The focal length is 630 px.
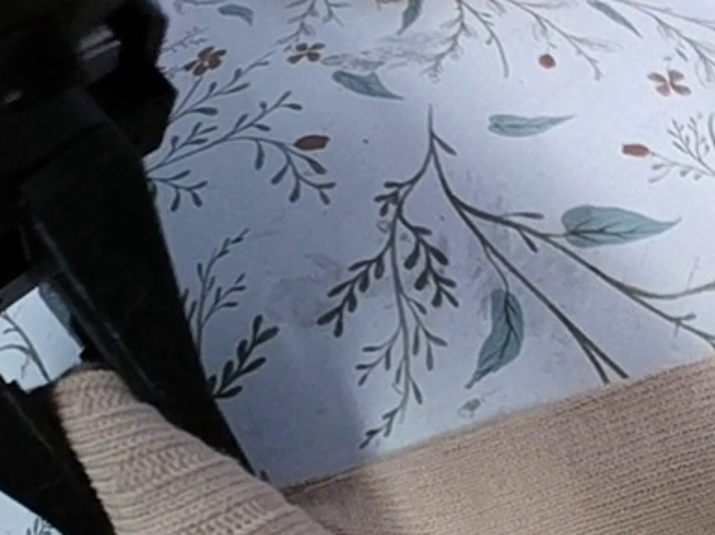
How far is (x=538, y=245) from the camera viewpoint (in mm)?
159

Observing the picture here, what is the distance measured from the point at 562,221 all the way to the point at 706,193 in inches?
1.71

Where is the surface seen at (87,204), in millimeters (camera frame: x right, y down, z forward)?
(-40, -10, 89)

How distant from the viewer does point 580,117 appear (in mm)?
183

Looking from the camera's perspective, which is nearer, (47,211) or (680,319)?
(47,211)

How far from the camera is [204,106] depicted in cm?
23.0

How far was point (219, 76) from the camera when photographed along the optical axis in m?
0.239

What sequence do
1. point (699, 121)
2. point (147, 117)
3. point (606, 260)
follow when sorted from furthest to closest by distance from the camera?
point (699, 121) > point (606, 260) > point (147, 117)

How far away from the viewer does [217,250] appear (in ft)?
0.599

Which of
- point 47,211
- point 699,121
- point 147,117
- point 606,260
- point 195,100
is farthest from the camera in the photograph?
point 195,100

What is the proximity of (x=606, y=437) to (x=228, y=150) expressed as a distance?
153 millimetres

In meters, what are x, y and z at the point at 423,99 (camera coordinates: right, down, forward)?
(0.022, -0.055, 0.202)

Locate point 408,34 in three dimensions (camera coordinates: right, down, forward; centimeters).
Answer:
(2.1, -8.8, 22.8)

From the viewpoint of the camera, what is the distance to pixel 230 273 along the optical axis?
0.579 ft

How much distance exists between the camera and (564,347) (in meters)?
0.140

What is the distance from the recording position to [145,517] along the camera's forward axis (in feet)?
0.275

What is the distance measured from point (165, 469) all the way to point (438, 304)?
0.086 meters

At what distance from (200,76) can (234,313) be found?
12.3cm

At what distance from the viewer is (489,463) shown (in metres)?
0.118

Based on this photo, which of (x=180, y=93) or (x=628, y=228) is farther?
(x=180, y=93)

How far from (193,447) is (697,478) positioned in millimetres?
86

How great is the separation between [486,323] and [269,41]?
0.159 metres
